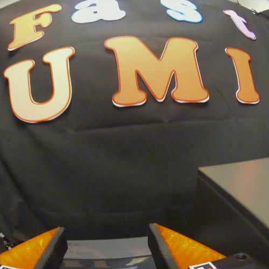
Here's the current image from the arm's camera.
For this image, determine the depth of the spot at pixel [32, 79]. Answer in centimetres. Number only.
57
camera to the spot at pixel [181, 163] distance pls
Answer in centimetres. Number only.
65
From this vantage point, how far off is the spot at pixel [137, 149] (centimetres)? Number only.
63
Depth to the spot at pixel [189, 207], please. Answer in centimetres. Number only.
66
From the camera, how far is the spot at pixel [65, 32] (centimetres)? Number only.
56
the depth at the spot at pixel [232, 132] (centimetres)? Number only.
66
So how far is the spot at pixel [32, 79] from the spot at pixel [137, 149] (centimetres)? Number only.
52
